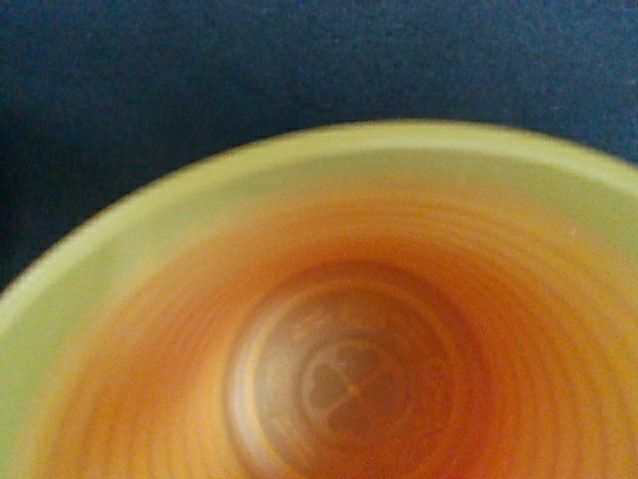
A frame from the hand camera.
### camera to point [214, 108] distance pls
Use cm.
about 14.3 centimetres

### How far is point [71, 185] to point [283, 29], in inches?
about 2.4 inches

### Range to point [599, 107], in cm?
about 14.2 centimetres

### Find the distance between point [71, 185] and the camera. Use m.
about 0.143 metres

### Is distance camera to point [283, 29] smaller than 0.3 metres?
yes

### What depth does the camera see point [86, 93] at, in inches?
about 5.6 inches

